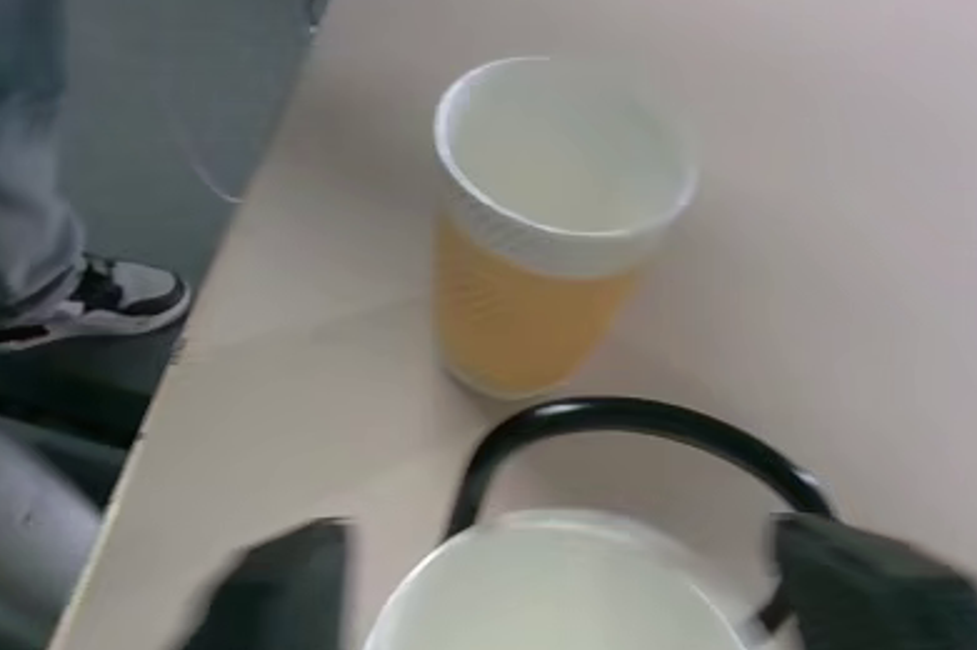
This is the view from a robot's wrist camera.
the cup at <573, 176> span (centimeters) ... 9.5
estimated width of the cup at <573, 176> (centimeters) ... 6.2
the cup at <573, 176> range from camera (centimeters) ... 29.9
